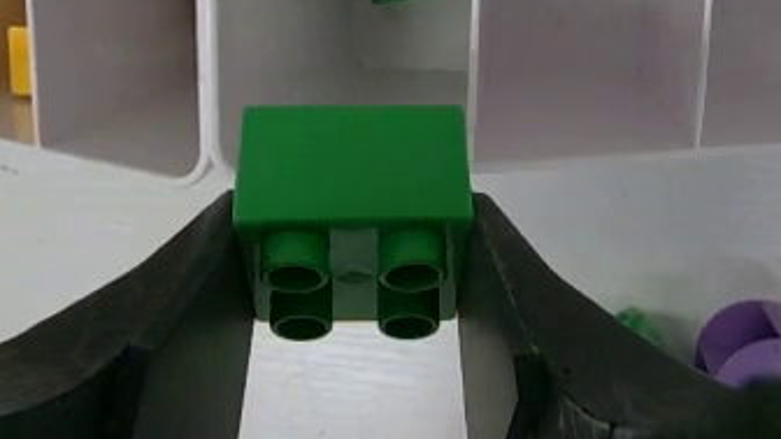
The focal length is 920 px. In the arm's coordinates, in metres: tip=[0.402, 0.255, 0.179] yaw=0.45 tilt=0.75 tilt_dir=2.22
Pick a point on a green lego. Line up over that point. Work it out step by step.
Green lego: at (354, 207)
Going straight down, the gripper lands at: (356, 215)
Gap right in the image ≈ 0.004 m
Gap up in the image ≈ 0.006 m
Image right, in the arm's axes = (cos(yaw), sin(yaw)) = (cos(0.45), sin(0.45)) = (0.900, 0.435)
Image up, in the arm's axes = (-sin(yaw), cos(yaw)) = (-0.435, 0.900)
Move = gap right · image right + gap up · image up = 0.004 · (0.900, 0.435) + 0.006 · (-0.435, 0.900) = (0.001, 0.007) m
Goal = tip + move = (0.402, 0.255) + (0.001, 0.007) = (0.403, 0.262) m
Distance to move = √(0.001² + 0.007²) = 0.007 m
Lined up before moving (within 0.02 m)? 0.007 < 0.02, so yes
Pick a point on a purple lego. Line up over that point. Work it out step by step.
Purple lego: at (751, 337)
Going straight down, the gripper lands at: (356, 215)
Gap right in the image ≈ 0.093 m
Gap up in the image ≈ -0.073 m
Image right, in the arm's axes = (cos(yaw), sin(yaw)) = (cos(0.45), sin(0.45)) = (0.900, 0.435)
Image up, in the arm's axes = (-sin(yaw), cos(yaw)) = (-0.435, 0.900)
Move = gap right · image right + gap up · image up = 0.093 · (0.900, 0.435) + (-0.073) · (-0.435, 0.900) = (0.115, -0.025) m
Goal = tip + move = (0.402, 0.255) + (0.115, -0.025) = (0.517, 0.230) m
Distance to move = √(0.115² + (-0.025)²) = 0.118 m
Lined up before moving (within 0.02 m)? 0.118 ≥ 0.02, so no
